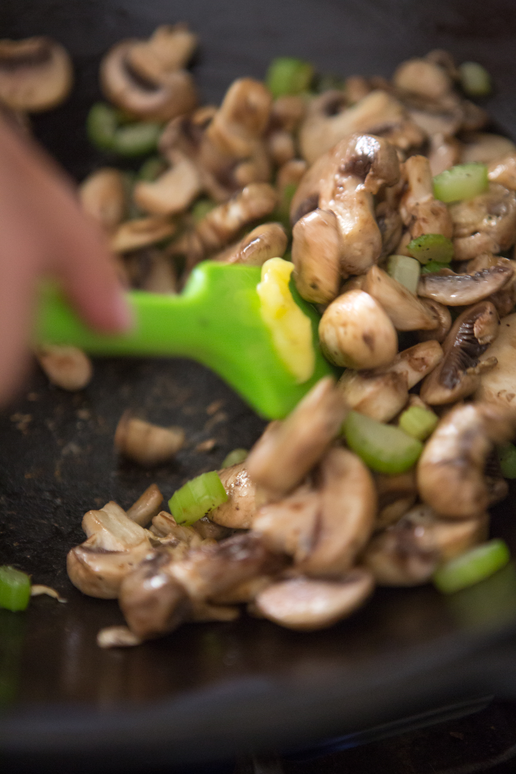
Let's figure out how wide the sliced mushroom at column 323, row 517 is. 3.6 cm
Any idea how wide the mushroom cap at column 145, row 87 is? 3.9 cm
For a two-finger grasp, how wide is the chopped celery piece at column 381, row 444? 1.6 cm
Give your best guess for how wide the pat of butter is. 1.5 cm
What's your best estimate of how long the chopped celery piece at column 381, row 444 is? 2.7 cm
